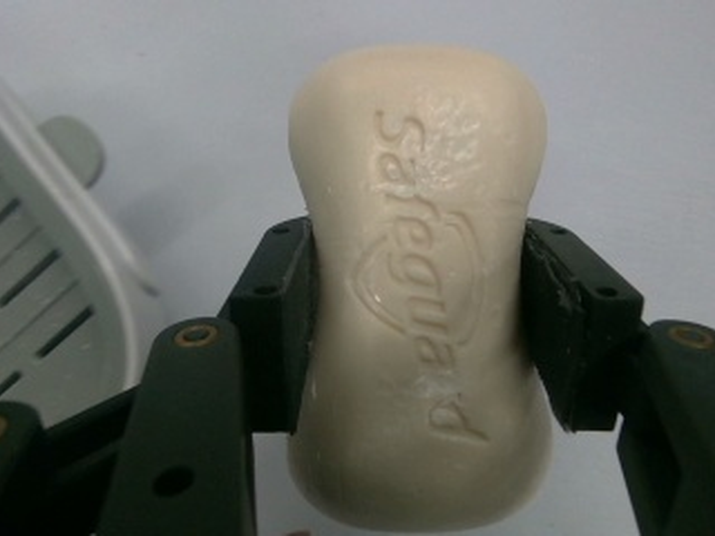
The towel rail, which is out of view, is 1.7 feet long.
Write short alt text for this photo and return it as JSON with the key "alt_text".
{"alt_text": "Cream soap bar held between the dark jaws of a gripper, beside a white slotted dish"}
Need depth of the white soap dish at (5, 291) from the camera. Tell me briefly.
Estimated at 0.121 meters.
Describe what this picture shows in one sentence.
A dark gripper holds a cream bar of Safeguard soap above a pale surface, with part of a white slotted dish at the left.
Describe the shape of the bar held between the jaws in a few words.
Rounded hourglass with a narrower middle
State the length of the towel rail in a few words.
1.7 feet
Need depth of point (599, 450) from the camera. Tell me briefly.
Estimated at 0.161 meters.
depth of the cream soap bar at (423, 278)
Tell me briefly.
About 0.076 meters.
